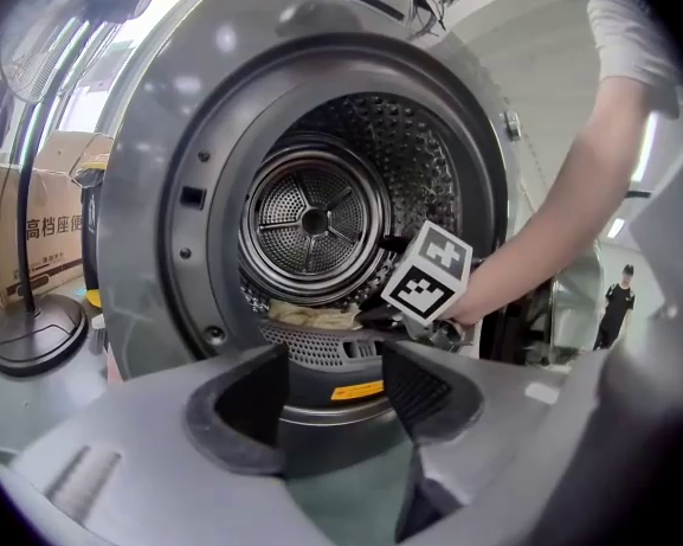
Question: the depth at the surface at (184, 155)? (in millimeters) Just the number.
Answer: 78

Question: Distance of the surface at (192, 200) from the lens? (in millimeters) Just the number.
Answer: 94

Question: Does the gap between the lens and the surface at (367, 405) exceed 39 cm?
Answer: No.

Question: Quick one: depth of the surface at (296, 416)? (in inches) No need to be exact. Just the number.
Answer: 7

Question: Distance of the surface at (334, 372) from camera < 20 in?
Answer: Yes.

